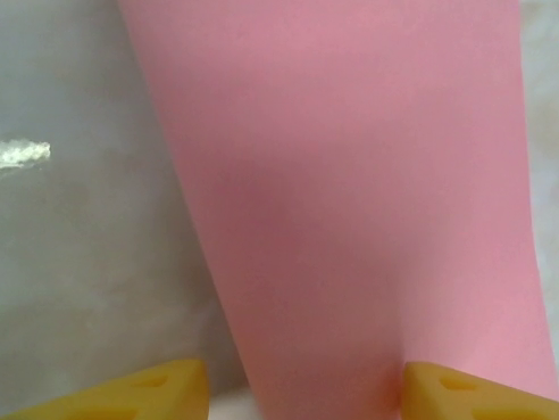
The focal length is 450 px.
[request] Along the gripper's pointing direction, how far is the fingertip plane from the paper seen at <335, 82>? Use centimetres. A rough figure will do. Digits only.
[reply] 2
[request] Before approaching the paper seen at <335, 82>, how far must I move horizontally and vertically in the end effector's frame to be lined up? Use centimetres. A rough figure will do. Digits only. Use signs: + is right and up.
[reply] (1, 6)
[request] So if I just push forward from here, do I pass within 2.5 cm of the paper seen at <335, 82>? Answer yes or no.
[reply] No
